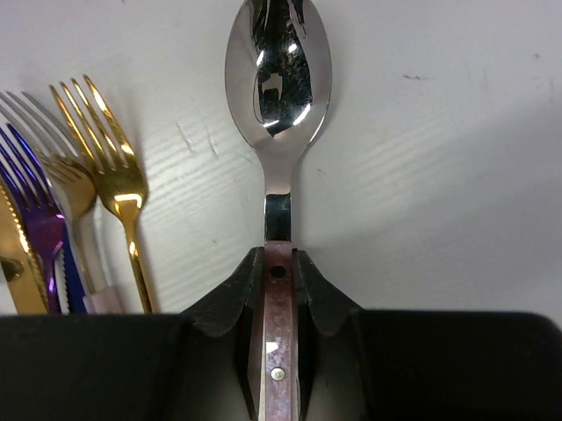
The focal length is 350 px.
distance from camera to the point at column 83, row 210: 15.7 centimeters
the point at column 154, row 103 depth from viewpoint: 15.2 centimeters
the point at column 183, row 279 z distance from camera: 15.7 centimeters
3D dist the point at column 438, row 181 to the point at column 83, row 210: 15.6 centimeters
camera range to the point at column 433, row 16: 13.5 centimeters
